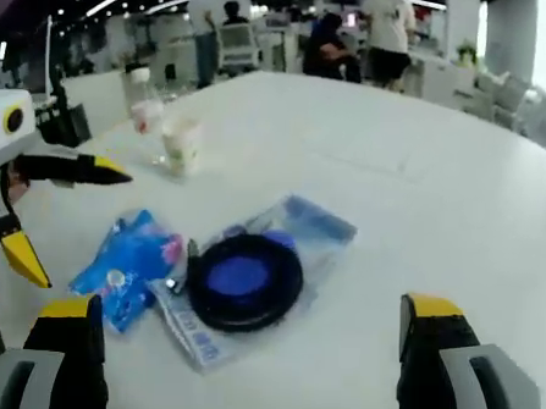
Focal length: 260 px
If this photo were rotated a quarter turn anticlockwise, which part would the blue packet seen at x=138, y=252 end up in, bottom or top? Bottom.
Working up from the photo's lower edge, would the blue packet seen at x=138, y=252 be met later than the paper cup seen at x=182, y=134? No.
